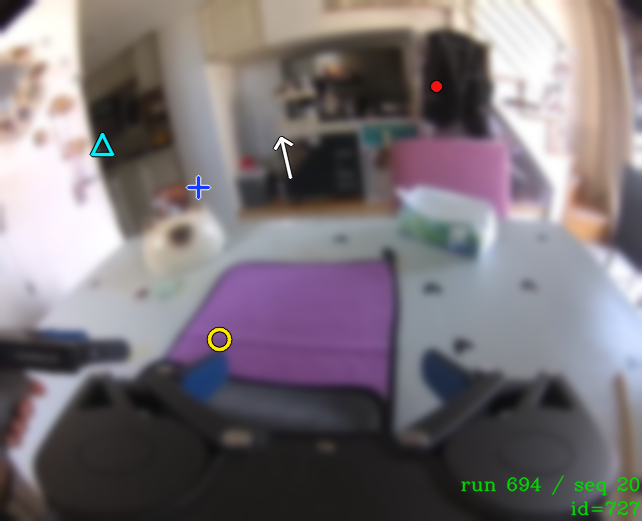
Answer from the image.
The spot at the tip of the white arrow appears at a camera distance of 1.96 meters.
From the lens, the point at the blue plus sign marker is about 2.18 meters away.
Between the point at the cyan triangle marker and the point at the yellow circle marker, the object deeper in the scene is the point at the cyan triangle marker.
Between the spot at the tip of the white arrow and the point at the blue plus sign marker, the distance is 0.79 meters.
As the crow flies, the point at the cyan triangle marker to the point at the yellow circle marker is 3.67 meters.
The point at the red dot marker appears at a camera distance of 1.42 meters.
